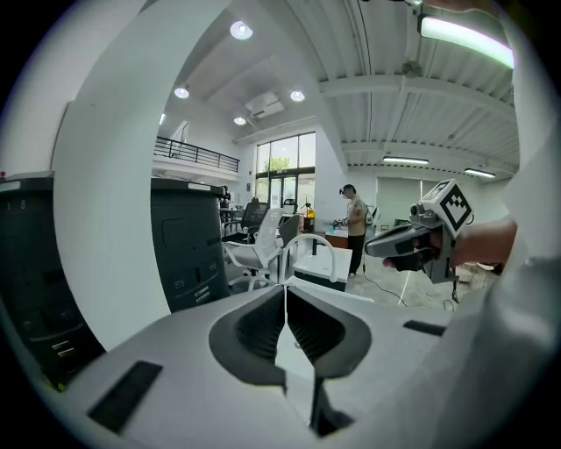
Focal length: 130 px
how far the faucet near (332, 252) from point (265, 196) It comes to 5.95 metres.
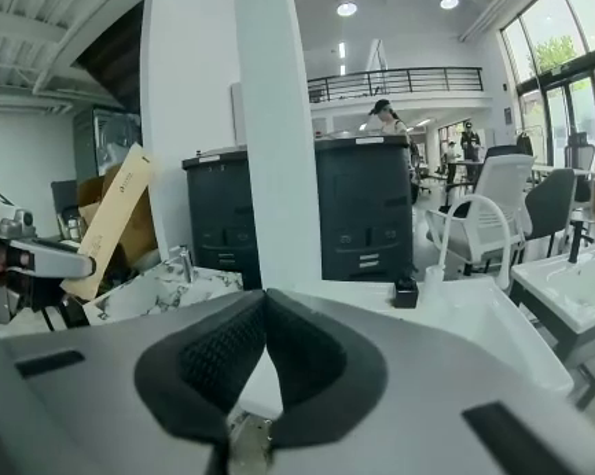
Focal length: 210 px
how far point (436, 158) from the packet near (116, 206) It comes to 6.54 metres.
